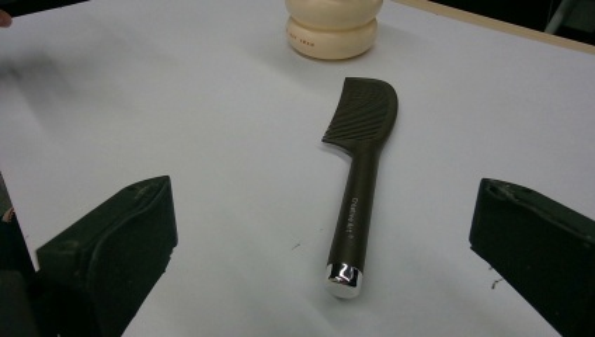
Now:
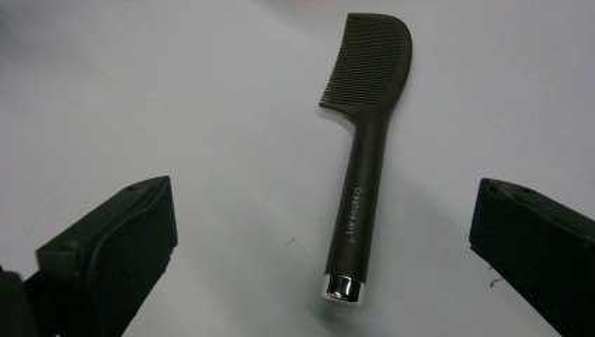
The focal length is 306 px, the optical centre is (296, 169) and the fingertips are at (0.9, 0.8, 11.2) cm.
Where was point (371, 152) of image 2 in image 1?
[366, 173]
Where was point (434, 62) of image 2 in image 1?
[416, 114]
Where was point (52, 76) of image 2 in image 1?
[94, 112]
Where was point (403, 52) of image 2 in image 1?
[390, 105]
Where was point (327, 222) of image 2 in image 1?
[329, 231]
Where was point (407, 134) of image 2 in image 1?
[396, 165]
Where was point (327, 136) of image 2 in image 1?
[328, 165]
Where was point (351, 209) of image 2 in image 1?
[349, 213]
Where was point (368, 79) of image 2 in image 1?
[362, 122]
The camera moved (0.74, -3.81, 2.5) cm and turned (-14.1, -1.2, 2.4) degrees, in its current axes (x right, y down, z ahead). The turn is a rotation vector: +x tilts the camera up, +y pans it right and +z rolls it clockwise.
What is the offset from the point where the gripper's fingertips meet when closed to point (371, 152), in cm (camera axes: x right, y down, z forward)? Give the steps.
In image 1: (366, 173)
Lens distortion: small
Corrected for the turn = (366, 173) rotated by (14.1, 1.2, -2.4) degrees = (373, 93)
Disparity in y = 93 - 152 = -59 px
Pixels from centre = 93 - 169 = -76 px
Depth = (focal length * move down - pixels from centre * move ahead) / disparity = (306 * (-3.81) - (-76) * 2.5) / (-59) = (-1165.86 - (-190)) / (-59) = -975.86 / (-59) = 16.5 cm
Right of the camera = (x - centre x) * depth / focal length = (371 - 296) * 16.5 / 306 = 4.0 cm
Down from the camera = (y - centre y) * depth / focal length = (152 - 169) * 16.5 / 306 = -0.9 cm
Offset = (right, down, depth) - fingertips = (4.0, -0.9, 16.5) - (0.9, 0.8, 11.2) = (3.1, -1.7, 5.3) cm
Between the fingers? no
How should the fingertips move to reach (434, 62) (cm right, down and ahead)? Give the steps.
In image 1: (416, 114)
Lens distortion: small
Corrected for the turn = (416, 114) rotated by (14.1, 1.2, -2.4) degrees = (429, 24)
Disparity in y = 24 - 62 = -38 px
Pixels from centre = 24 - 169 = -145 px
Depth = (focal length * move down - pixels from centre * move ahead) / disparity = (306 * (-3.81) - (-145) * 2.5) / (-38) = (-1165.86 - (-362.5)) / (-38) = -803.36 / (-38) = 21.1 cm
Right of the camera = (x - centre x) * depth / focal length = (434 - 296) * 21.1 / 306 = 9.5 cm
Down from the camera = (y - centre y) * depth / focal length = (62 - 169) * 21.1 / 306 = -7.4 cm
Offset = (right, down, depth) - fingertips = (9.5, -7.4, 21.1) - (0.9, 0.8, 11.2) = (8.6, -8.2, 9.9) cm
Between the fingers? no
